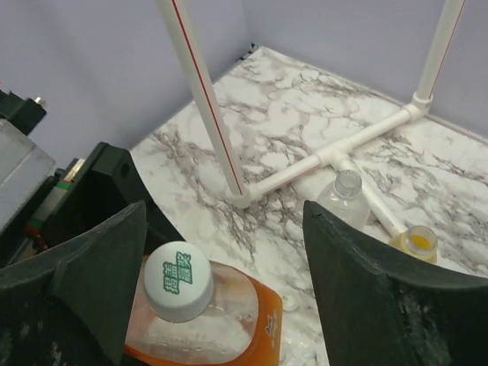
How much does the wrist need to advance for the fingertips to be even with the pale translucent bottle cap at pixel (348, 184)? Use inches. Just the number. 5.5
How far should I advance the hand so its fingertips are level with the slender yellow bottle at pixel (418, 242)? Use inches. Just the number. 2.7
In this picture, the orange bottle at pixel (203, 318) is left of the gripper or right? left
